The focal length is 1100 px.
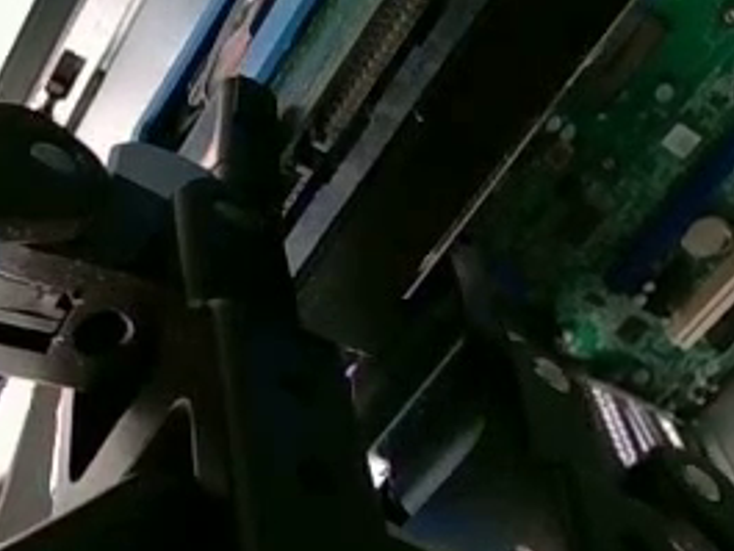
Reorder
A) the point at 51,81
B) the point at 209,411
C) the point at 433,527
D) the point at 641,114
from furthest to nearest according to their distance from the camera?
1. the point at 641,114
2. the point at 51,81
3. the point at 433,527
4. the point at 209,411

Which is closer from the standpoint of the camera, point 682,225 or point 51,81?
point 51,81

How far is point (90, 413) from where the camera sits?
0.109 meters

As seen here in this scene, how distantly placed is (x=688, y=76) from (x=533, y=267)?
0.339 feet

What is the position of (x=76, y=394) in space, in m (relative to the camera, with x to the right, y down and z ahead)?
(-0.030, 0.012, 0.110)

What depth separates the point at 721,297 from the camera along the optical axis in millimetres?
500

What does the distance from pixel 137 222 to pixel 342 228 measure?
3.0 centimetres

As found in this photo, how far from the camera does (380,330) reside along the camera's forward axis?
0.142 meters

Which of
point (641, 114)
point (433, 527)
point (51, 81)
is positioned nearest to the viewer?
point (433, 527)

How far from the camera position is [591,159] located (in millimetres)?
472

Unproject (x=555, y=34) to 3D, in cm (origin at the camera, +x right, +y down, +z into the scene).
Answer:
(2.2, -2.8, 13.0)

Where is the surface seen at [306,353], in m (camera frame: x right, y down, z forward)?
(-0.006, 0.007, 0.097)

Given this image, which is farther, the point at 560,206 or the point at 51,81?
the point at 560,206

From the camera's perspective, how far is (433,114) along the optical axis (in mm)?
132

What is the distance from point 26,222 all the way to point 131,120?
208mm

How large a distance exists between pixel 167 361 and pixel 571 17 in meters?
0.063

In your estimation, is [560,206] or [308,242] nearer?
[308,242]

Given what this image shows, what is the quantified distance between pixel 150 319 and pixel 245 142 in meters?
0.031

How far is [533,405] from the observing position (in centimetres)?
12.0

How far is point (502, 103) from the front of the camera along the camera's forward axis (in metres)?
0.133

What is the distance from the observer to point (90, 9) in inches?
10.74

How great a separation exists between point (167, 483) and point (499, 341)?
5.7 cm

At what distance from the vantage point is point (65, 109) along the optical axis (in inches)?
11.23
